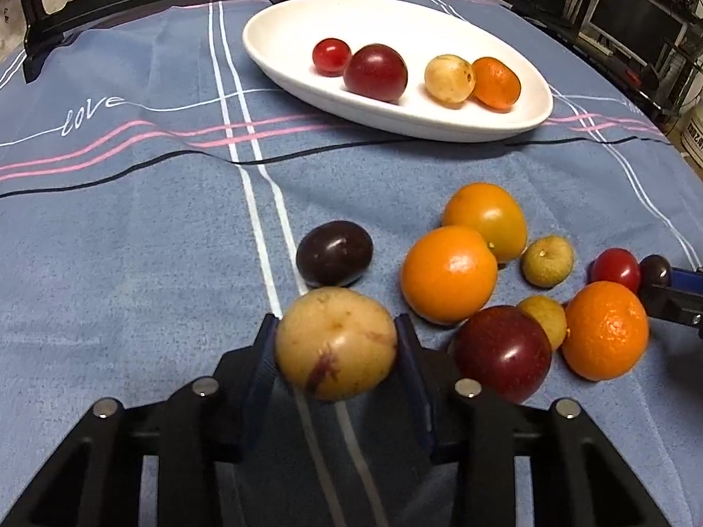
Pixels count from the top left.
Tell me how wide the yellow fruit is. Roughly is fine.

~4 cm

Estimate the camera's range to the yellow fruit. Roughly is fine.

~10 cm

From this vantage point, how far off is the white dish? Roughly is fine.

~27 cm

